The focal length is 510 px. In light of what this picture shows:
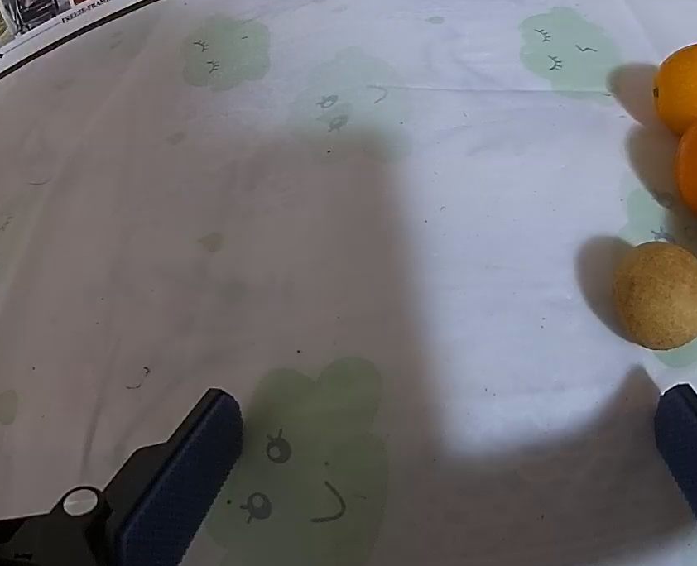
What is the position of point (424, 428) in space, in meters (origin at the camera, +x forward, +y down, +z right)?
(0.111, 0.033, 0.016)

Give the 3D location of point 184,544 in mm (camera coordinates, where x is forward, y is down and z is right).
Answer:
(85, 49, -33)

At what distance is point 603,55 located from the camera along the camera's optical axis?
174 mm

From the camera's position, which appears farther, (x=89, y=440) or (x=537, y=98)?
(x=537, y=98)

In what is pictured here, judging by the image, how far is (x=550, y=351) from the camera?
0.378 feet

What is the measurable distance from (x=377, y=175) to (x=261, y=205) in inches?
1.48

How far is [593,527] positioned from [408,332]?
64 mm

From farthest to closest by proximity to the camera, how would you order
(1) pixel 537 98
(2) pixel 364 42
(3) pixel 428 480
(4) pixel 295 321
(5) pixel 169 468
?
(2) pixel 364 42, (1) pixel 537 98, (4) pixel 295 321, (3) pixel 428 480, (5) pixel 169 468

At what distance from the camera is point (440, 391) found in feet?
0.378

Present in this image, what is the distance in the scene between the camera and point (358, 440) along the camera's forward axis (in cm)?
11.3

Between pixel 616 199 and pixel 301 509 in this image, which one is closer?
pixel 301 509

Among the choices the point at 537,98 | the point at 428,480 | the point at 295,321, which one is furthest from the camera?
the point at 537,98

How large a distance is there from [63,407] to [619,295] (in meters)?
0.153

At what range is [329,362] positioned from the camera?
125 millimetres

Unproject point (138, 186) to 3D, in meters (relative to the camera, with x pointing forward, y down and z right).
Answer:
(0.173, -0.033, -0.078)

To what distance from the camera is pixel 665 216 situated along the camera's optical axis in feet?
0.423

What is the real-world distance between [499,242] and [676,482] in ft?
0.258

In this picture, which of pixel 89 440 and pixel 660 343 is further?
pixel 89 440

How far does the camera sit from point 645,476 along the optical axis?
94 millimetres

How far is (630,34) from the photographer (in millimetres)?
180

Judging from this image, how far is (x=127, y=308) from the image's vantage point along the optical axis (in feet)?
0.474

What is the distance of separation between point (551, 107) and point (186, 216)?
13.0 cm

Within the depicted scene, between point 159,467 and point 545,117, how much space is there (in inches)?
6.08
